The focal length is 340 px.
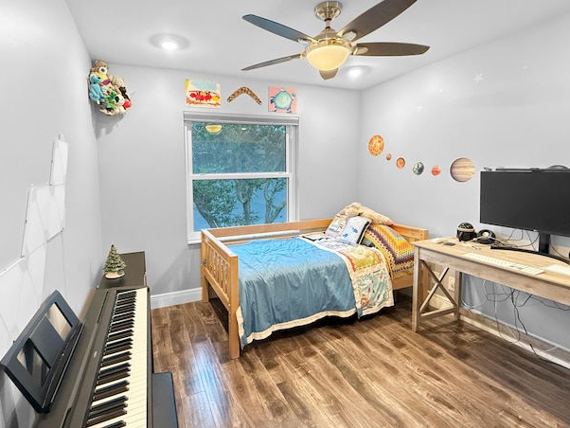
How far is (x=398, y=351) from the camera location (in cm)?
259

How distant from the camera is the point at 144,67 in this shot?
3.20m

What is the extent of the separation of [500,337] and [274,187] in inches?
104

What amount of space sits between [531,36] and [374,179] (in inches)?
78.5

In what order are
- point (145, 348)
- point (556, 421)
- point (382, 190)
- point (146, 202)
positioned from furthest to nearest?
point (382, 190) > point (146, 202) > point (556, 421) > point (145, 348)

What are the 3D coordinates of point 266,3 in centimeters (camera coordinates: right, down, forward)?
(-11, -126, 202)

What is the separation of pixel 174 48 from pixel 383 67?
1943mm

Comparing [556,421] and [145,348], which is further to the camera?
[556,421]

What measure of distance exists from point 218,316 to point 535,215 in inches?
108

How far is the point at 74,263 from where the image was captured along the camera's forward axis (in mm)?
1854

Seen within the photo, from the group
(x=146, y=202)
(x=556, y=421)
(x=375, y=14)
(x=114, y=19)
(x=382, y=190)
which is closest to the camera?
(x=375, y=14)

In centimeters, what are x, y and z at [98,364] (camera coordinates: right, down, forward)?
(-66, 53, 121)

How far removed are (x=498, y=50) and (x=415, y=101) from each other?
2.90 ft

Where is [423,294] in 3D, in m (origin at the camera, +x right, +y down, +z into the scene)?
(1.35, 0.78, 3.28)

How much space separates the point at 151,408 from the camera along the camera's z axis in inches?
40.2

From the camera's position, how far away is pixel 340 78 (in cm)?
362

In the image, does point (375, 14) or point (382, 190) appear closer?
point (375, 14)

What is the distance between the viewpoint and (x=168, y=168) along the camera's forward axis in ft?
11.2

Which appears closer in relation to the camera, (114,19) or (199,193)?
(114,19)

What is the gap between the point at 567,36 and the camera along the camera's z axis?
2213 mm

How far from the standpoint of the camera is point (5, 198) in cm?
100

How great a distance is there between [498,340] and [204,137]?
3.31 metres

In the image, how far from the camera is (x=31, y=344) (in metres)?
1.07
